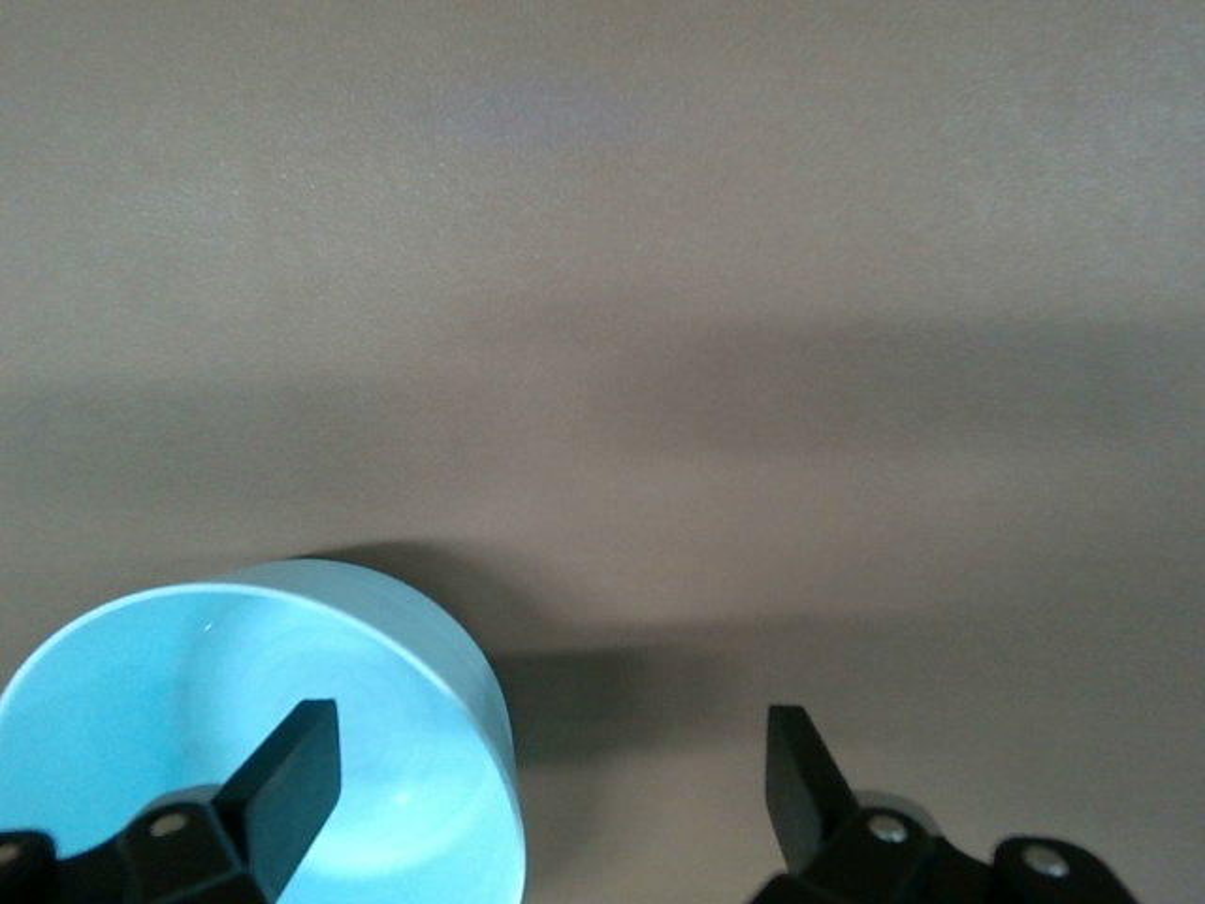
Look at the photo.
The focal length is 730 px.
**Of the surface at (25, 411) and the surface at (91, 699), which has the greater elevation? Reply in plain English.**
The one that's higher is the surface at (91, 699).

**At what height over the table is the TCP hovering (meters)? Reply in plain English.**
The fingertips are 0.024m off the table.

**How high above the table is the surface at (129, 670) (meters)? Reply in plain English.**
The surface at (129, 670) is 0.019m above the table.

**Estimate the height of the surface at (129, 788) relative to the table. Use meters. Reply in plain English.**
Relative to the table, the height of the surface at (129, 788) is 0.017m.

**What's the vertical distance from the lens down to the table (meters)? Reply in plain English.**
The lens's height over the table is 0.170m.

